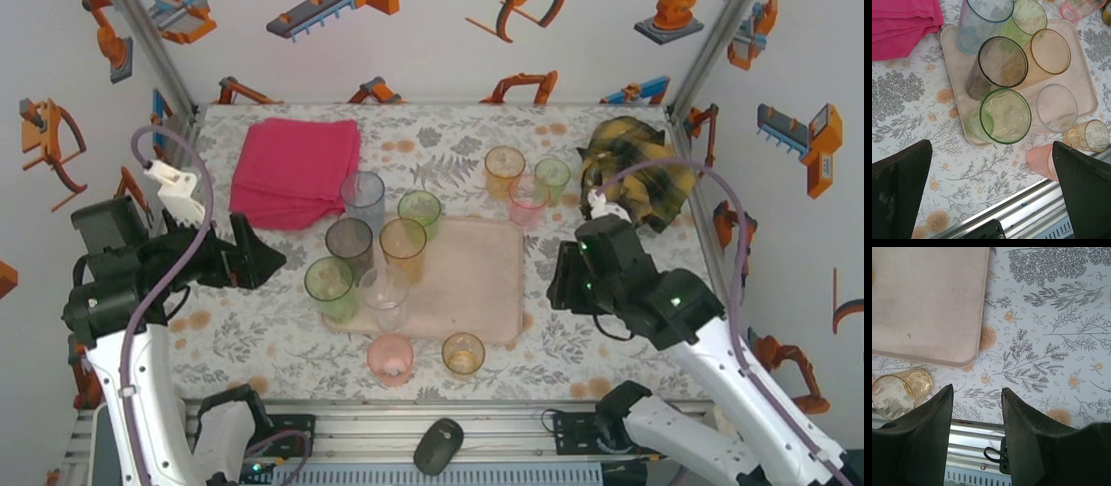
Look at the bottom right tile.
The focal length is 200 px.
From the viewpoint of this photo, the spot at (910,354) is 34.0 centimetres away.
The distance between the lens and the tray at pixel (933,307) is 31.5 centimetres.
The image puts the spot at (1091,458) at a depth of 3.8 centimetres.
